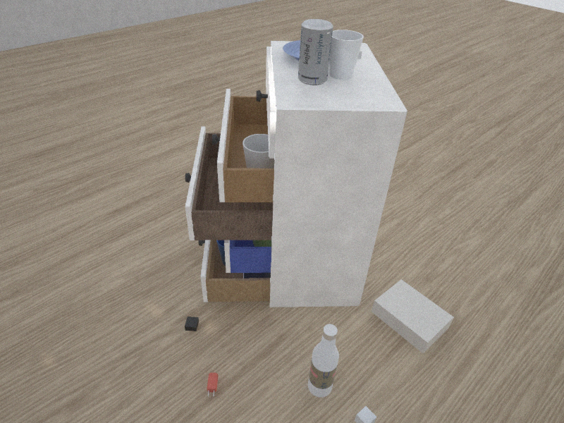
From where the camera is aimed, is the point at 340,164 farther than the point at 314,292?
No

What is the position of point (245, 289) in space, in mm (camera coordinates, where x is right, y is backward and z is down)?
(-102, -1197, 219)

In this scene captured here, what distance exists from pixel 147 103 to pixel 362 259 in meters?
1.571

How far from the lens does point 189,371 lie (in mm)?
1065

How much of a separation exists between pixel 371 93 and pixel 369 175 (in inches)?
7.00

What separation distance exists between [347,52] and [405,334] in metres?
0.743

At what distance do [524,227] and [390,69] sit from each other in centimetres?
151.6

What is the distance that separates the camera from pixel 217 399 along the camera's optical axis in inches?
39.92

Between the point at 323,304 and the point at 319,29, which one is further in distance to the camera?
the point at 323,304

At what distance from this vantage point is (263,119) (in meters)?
1.279

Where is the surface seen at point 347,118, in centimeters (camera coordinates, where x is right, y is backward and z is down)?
(13.1, -85.6, -18.8)

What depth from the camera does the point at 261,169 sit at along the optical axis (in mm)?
947

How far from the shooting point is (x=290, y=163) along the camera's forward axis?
0.919 m

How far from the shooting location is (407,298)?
3.965ft

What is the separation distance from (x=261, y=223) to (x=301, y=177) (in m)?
0.173

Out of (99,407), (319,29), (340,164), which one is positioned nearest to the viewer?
(319,29)

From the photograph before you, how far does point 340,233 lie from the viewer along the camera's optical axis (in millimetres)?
1056

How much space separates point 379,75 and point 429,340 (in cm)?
68.0

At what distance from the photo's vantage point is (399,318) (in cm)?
115.5

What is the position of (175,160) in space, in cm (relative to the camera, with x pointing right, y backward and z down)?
(-44.9, -180.2, -21.6)

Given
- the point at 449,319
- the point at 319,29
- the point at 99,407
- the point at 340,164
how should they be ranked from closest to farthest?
1. the point at 319,29
2. the point at 340,164
3. the point at 99,407
4. the point at 449,319

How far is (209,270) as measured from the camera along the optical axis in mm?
1198
